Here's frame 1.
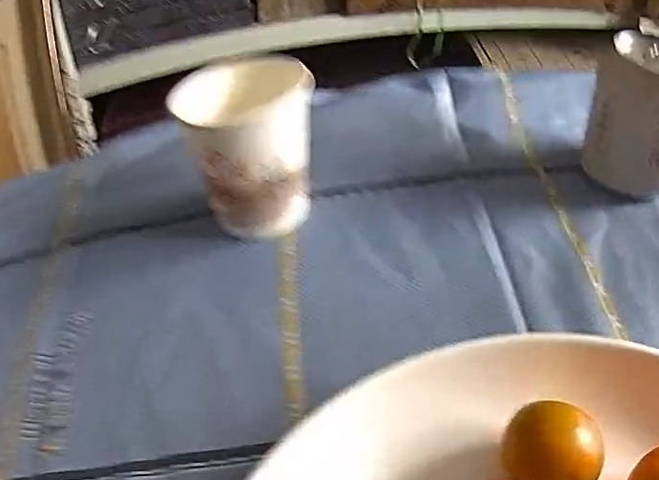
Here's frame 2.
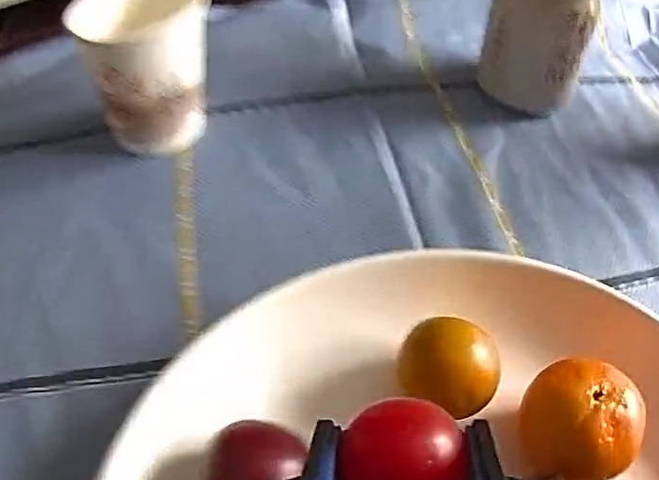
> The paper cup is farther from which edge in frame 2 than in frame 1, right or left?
right
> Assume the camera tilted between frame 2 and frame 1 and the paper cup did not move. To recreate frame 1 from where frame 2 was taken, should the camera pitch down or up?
up
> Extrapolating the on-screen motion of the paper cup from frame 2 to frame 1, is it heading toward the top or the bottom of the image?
the bottom
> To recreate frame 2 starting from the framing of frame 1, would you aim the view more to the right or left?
right
